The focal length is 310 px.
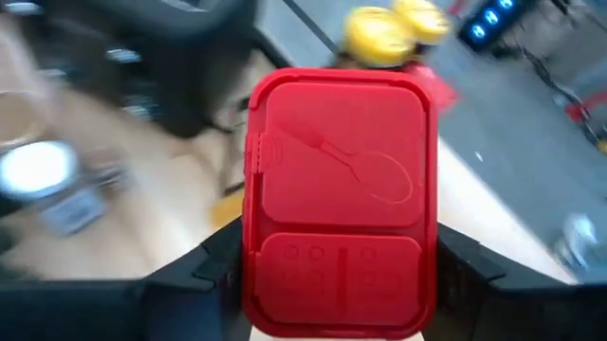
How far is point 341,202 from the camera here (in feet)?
0.249

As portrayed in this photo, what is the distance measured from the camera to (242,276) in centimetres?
7.5

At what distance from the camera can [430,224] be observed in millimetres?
77

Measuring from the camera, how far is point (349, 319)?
0.245 ft

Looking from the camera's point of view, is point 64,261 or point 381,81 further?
point 64,261

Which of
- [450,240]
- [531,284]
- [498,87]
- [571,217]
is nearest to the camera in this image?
[531,284]

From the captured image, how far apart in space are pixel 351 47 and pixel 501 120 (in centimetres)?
216.7

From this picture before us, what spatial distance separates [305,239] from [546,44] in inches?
132.22

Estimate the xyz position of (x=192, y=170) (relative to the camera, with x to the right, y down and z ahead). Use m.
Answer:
(-0.142, 0.000, 0.399)

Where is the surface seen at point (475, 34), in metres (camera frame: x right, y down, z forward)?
(1.259, -0.989, 2.219)

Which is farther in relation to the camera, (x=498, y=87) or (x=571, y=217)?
(x=498, y=87)

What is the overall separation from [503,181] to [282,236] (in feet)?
6.513

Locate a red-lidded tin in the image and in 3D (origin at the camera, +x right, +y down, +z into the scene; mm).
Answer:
(339, 200), at (9, 7, 76)

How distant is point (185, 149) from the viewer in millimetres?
411

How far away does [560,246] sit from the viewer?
1586 millimetres

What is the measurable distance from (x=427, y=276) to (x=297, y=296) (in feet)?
0.107

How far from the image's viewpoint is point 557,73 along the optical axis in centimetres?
244.9

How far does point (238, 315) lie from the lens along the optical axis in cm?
7.2
